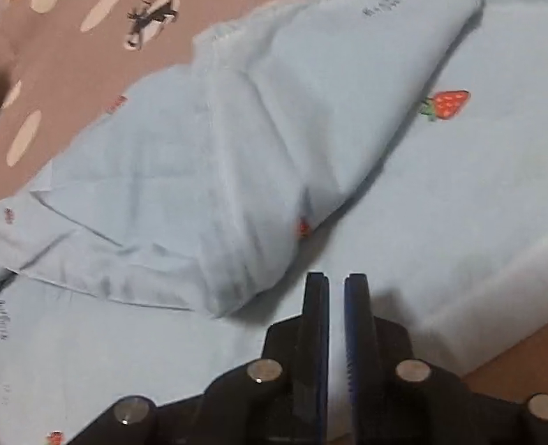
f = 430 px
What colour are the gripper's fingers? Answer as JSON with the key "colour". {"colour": "black"}
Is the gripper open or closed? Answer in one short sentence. The gripper is nearly closed, with only a narrow gap between its fingers.
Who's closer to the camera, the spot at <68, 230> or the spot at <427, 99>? spot at <427, 99>
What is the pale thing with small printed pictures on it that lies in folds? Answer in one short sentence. It is a piece of fabric.
